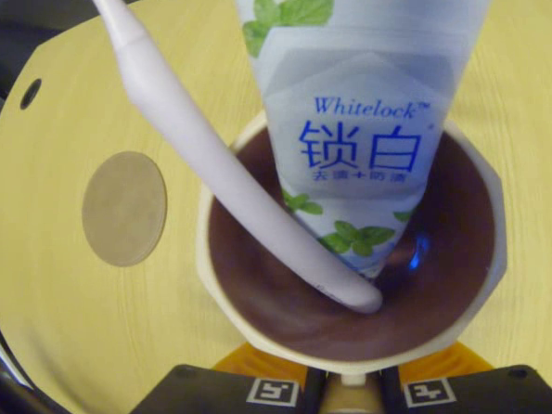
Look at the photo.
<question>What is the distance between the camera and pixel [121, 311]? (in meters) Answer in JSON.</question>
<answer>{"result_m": 0.20}</answer>
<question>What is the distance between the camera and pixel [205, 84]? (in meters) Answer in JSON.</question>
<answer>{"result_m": 0.22}</answer>
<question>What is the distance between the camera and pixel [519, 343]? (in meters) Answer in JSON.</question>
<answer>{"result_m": 0.14}</answer>
